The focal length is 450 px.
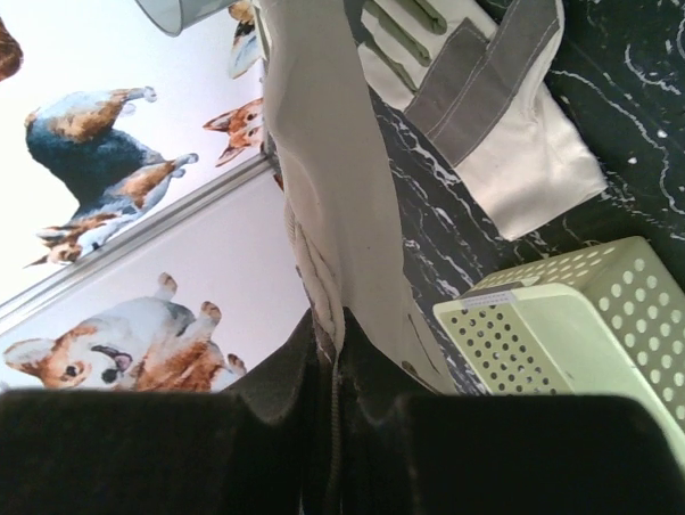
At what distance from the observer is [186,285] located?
84.3cm

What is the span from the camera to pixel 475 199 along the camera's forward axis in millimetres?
453

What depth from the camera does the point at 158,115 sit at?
25.43 inches

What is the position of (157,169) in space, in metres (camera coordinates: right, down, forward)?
(-0.310, -0.148, 0.743)

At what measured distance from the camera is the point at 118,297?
2.669 feet

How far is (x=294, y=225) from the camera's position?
13.3cm

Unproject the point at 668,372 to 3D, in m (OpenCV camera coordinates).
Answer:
(0.220, 0.077, 0.299)

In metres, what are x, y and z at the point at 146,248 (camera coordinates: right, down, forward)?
(-0.378, -0.016, 0.852)

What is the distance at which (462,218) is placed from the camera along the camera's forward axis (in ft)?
1.60

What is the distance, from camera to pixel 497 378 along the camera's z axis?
48.3cm

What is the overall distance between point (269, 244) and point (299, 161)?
30.98 inches

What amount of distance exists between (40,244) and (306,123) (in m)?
0.74

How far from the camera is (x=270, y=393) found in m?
0.08

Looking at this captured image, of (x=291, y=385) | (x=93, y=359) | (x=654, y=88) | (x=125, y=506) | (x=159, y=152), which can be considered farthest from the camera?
(x=93, y=359)

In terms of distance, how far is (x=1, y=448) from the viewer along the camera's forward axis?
0.099ft

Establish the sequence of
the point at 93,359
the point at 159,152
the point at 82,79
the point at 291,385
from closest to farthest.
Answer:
the point at 291,385
the point at 82,79
the point at 159,152
the point at 93,359

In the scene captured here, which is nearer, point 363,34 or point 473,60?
point 473,60

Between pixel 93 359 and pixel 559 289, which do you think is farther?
pixel 93 359

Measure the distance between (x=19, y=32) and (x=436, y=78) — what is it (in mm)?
405

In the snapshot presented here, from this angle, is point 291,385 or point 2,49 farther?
point 2,49

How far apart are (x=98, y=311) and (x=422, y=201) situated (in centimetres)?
62.3

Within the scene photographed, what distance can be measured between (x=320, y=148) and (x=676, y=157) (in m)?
0.26

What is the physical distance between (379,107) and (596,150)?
242mm
